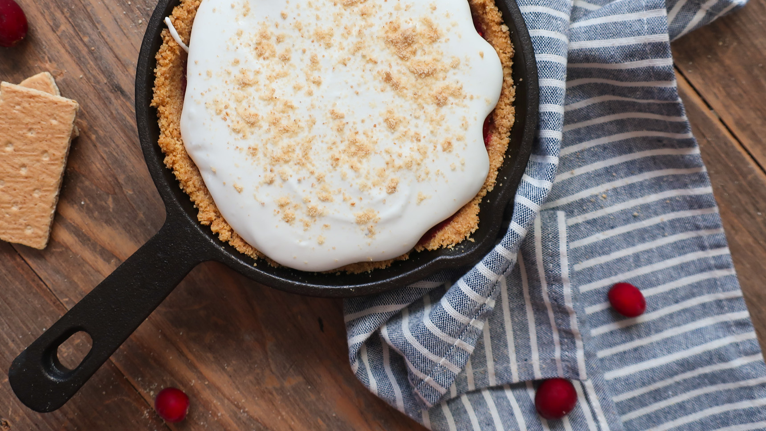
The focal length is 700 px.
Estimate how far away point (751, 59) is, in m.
0.325
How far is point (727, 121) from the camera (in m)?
0.325
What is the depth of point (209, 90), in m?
0.272
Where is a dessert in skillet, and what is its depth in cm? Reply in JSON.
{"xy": [336, 92], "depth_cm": 27.3}
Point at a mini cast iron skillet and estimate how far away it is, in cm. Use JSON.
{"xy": [202, 245], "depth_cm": 27.0}
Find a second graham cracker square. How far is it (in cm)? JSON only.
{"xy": [24, 165], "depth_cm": 30.8}
